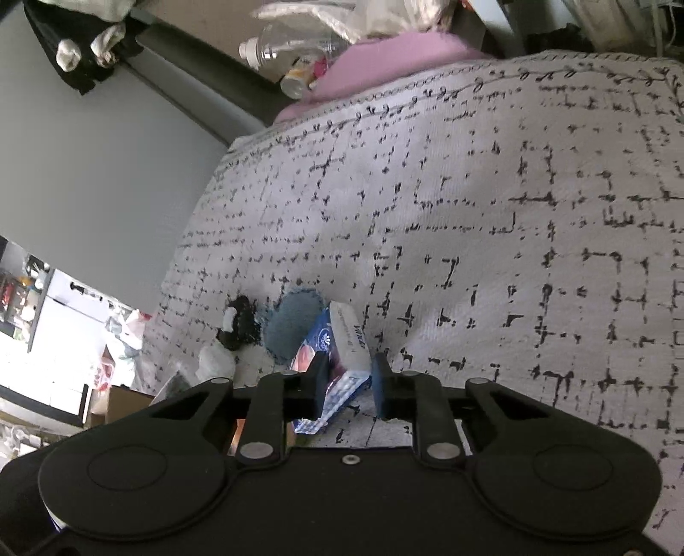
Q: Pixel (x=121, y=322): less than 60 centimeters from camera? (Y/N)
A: N
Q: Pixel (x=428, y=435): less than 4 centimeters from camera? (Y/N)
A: N
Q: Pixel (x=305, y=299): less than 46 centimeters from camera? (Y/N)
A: Y
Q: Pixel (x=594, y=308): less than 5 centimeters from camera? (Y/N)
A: N
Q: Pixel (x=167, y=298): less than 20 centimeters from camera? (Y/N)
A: N
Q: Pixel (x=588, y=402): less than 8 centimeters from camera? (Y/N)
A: N
